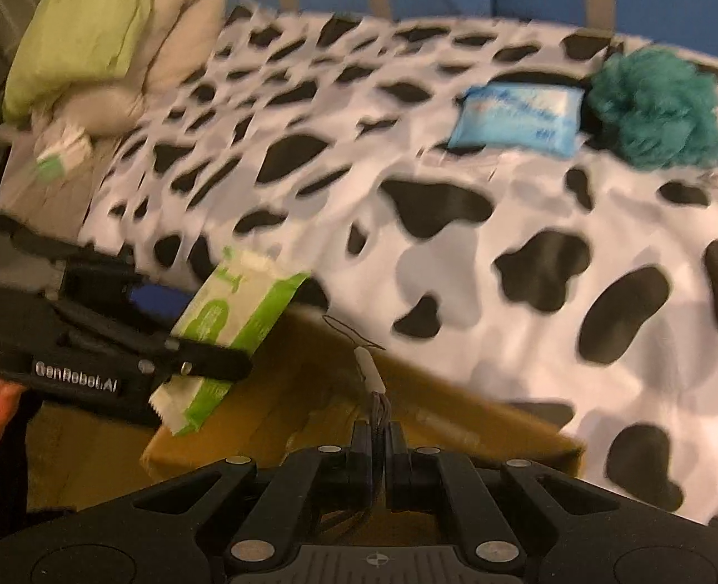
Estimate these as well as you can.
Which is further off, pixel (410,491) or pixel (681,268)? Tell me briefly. Looks like pixel (681,268).
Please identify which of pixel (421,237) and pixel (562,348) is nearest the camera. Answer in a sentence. The closer one is pixel (562,348).
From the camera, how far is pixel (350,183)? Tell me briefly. Close to 15.2 in.
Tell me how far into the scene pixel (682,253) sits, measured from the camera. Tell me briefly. Somewhere near 9.4 in.
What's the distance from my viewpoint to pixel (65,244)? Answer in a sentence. That's 8.4 in.
